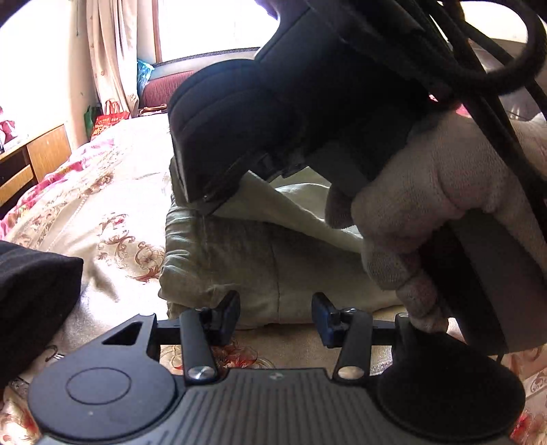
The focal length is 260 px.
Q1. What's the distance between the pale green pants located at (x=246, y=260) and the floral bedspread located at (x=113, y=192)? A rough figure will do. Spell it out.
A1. thirty-four centimetres

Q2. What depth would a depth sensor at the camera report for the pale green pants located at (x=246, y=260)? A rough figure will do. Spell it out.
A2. seventeen centimetres

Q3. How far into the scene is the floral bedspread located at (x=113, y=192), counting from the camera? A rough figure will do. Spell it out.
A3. thirty-seven centimetres

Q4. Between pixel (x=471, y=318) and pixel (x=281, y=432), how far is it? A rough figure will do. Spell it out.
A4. seven centimetres

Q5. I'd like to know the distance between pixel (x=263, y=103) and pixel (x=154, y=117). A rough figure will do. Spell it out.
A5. one hundred thirty-one centimetres

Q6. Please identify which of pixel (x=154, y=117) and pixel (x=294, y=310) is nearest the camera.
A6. pixel (x=294, y=310)

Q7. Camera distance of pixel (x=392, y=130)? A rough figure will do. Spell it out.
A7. seven centimetres

